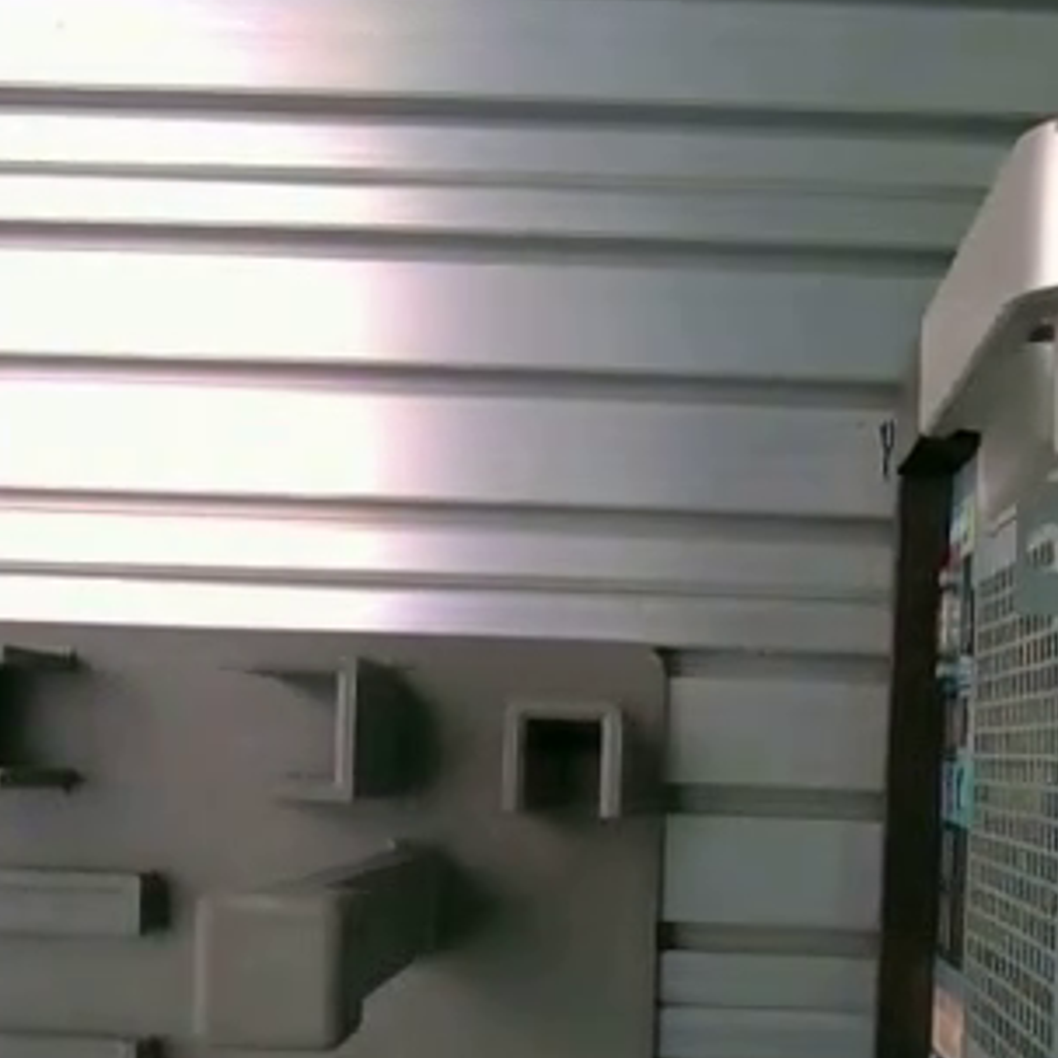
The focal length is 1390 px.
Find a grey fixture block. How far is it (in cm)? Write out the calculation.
Position in the image: (298, 954)
Edge pixels: (301, 879), (344, 1038)
Span in the image = sqrt((344 - 301)^2 + (1038 - 879)^2) = 165 px
True span ≈ 3.1 cm
Distance from the camera = focal length * true span / span in the image = 1390 * 3.1 / 165 = 26.1 cm
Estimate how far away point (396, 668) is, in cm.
39.6
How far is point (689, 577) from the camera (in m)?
0.405
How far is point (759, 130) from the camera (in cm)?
40.6
